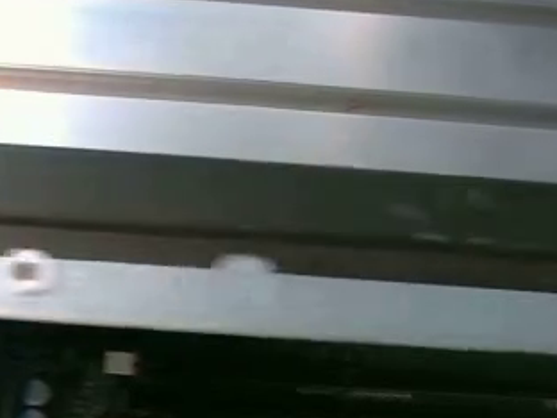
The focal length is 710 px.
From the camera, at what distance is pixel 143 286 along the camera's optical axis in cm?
7.4

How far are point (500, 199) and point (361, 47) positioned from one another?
7.96 inches

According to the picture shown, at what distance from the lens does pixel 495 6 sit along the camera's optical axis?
0.278 meters

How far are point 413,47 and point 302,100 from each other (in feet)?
0.154

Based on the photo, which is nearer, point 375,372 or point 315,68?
point 375,372

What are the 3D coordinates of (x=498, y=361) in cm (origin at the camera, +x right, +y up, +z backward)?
(6.9, -4.8, -22.4)

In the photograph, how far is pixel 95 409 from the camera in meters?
0.211

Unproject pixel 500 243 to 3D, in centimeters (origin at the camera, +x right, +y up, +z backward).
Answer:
(2.4, -0.4, -7.7)

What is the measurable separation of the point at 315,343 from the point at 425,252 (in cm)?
14.9

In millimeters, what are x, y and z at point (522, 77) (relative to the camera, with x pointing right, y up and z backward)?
(90, 48, -273)

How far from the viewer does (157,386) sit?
21.3 centimetres

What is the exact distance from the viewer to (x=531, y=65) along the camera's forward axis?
0.274 m

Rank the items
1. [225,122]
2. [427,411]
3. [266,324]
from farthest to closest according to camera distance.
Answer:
[225,122], [427,411], [266,324]

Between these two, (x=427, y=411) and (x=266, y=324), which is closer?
(x=266, y=324)

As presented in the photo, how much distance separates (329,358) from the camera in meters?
0.221

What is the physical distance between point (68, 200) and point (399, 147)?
20.0 cm

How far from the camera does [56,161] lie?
75mm

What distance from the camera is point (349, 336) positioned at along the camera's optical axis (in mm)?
75

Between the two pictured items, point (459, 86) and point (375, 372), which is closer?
point (375, 372)

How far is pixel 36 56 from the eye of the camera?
260 millimetres

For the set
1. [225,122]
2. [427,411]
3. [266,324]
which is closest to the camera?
[266,324]
